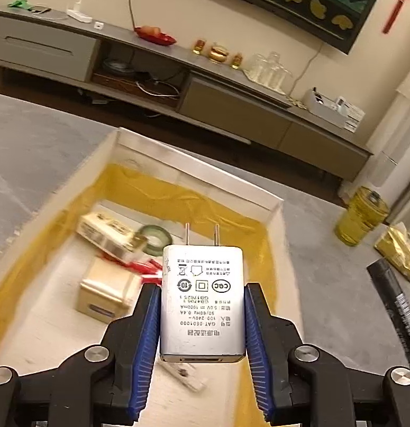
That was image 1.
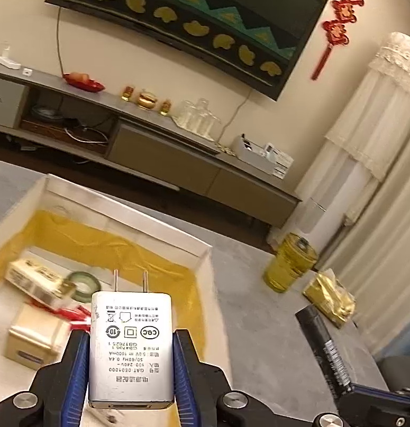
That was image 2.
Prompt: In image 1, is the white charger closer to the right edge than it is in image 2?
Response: Yes

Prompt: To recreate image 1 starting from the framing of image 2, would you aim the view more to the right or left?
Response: Left

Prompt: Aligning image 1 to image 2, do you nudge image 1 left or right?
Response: Left

